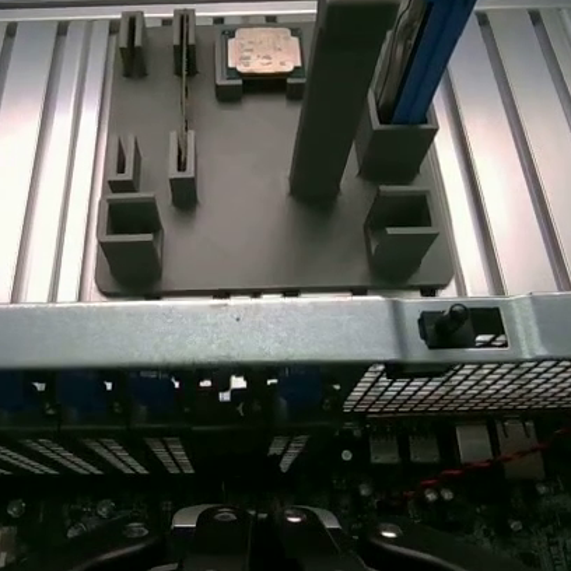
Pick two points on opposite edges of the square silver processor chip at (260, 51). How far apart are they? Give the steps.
Actual size: about 5.0 cm
Edge pixels: (227, 51), (300, 51)
Size in pixels = 300 - 227 = 73 px
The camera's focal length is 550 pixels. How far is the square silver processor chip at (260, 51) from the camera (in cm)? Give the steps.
Depth = focal length * actual size / size in pixels = 550 * 5.0 / 73 = 37.7 cm
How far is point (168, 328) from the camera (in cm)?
12.8
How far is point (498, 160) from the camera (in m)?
0.360
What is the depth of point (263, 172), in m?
0.355
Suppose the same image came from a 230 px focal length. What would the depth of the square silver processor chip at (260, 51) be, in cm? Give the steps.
Depth = focal length * actual size / size in pixels = 230 * 5.0 / 73 = 15.8 cm
